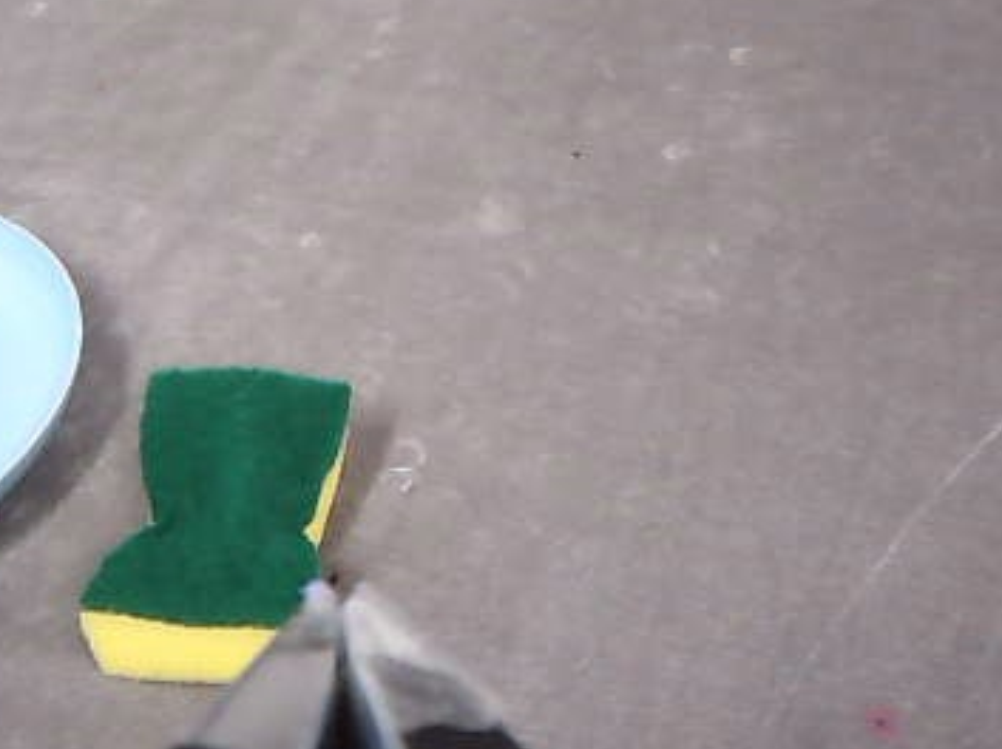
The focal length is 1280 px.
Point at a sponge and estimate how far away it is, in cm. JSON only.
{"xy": [242, 444], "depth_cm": 39.0}
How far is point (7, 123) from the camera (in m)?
0.585
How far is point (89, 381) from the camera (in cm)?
46.4
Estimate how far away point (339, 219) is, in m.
0.521
